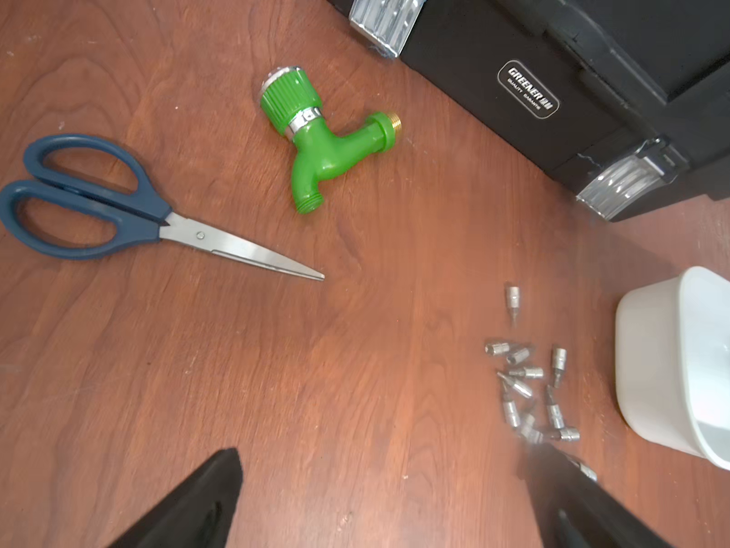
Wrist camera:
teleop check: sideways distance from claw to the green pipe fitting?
It comes to 4.1 cm left.
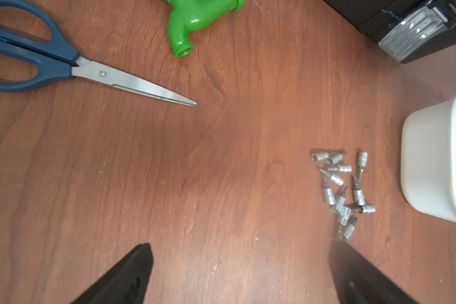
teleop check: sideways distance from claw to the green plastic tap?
It comes to 4.3 cm left.
